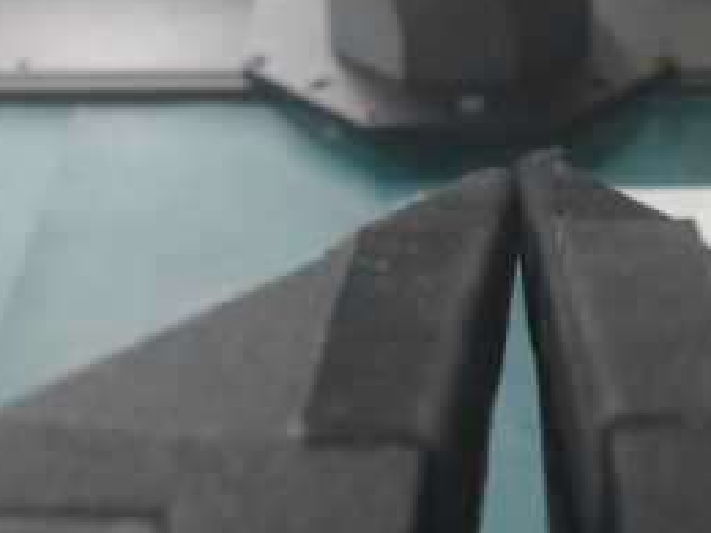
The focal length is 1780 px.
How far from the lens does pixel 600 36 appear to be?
31.97 inches

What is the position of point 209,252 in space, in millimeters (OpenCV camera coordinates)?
(-57, -5, 696)

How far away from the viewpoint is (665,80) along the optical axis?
799 millimetres

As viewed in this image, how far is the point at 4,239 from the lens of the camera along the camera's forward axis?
2.326ft

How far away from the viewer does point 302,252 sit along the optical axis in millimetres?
696

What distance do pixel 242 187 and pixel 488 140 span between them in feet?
0.345

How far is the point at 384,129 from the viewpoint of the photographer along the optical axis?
746mm

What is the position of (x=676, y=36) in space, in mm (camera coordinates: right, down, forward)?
(155, -111, 850)

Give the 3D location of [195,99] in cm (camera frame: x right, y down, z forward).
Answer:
(-7.2, -7.5, 80.3)

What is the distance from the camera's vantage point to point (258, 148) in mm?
764

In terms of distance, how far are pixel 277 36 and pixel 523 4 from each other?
0.404 feet

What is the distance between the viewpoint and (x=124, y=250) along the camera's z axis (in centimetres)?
69.9

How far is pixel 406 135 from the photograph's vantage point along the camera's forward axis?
746 millimetres

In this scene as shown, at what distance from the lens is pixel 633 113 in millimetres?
783
